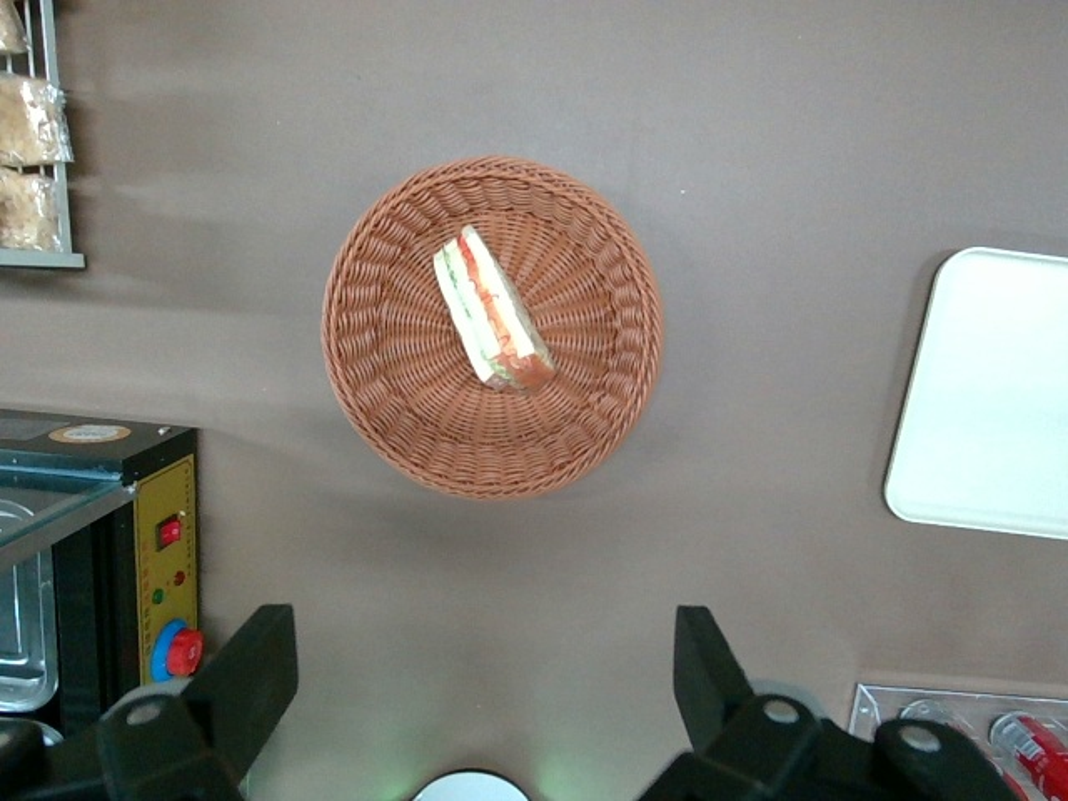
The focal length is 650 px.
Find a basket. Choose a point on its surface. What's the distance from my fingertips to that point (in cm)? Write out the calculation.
Where the fingertips would meet: at (490, 616), depth ≈ 16.3 cm
Basket: at (403, 409), depth ≈ 60.7 cm
Ahead = object depth − fingertip depth = 60.7 − 16.3 = 44.4 cm
Right of the fingertips ≈ -11.5 cm
Down from the fingertips ≈ -5.2 cm
Total distance = √(ahead² + right² + down²) = √(44.4² + (-11.5)² + (-5.2)²) = 46.2 cm
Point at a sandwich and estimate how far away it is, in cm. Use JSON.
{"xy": [489, 314], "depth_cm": 50.4}
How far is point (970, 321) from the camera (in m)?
0.600
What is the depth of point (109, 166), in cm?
58.3
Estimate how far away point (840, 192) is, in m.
0.580
